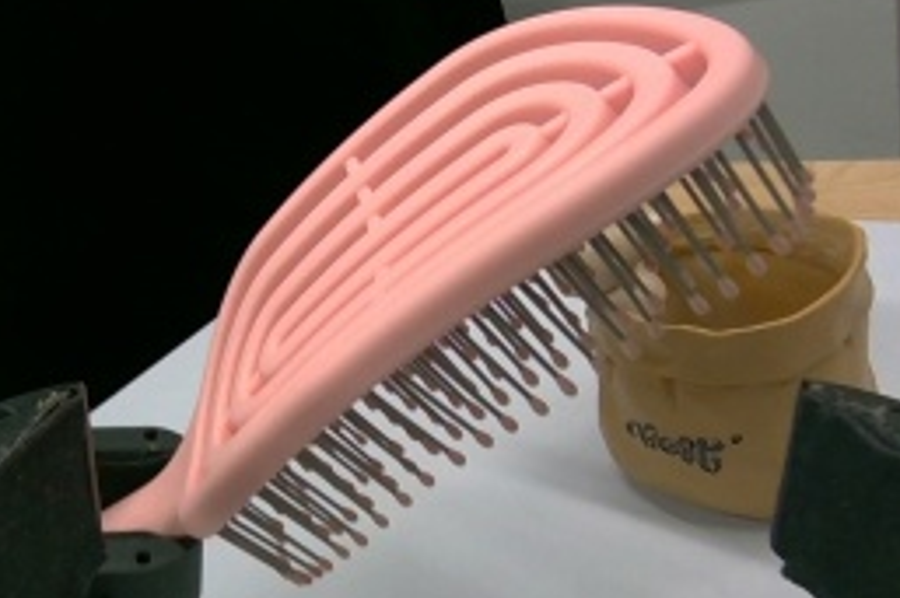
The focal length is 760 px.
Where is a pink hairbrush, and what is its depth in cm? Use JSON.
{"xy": [400, 323], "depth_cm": 10.0}
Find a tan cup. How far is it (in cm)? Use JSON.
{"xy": [698, 396], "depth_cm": 21.7}
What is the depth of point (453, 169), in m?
0.118
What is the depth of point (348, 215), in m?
0.133
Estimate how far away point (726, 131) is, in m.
0.092
